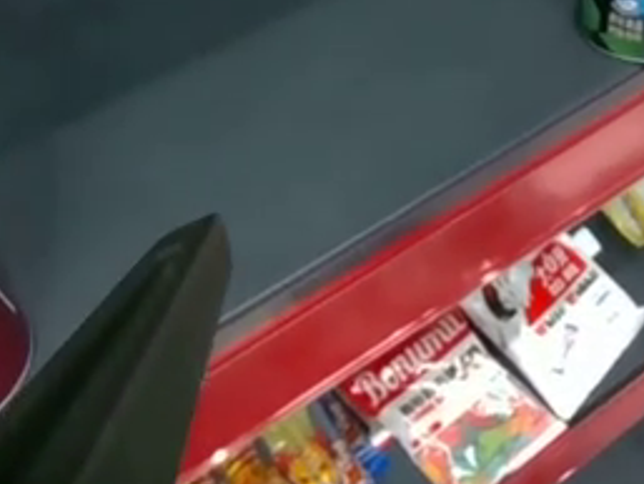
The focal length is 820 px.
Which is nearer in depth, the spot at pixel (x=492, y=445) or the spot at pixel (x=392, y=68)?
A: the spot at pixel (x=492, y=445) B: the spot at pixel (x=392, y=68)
B
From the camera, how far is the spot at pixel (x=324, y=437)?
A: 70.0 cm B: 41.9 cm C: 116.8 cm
A
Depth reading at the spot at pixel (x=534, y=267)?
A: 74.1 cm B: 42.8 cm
A
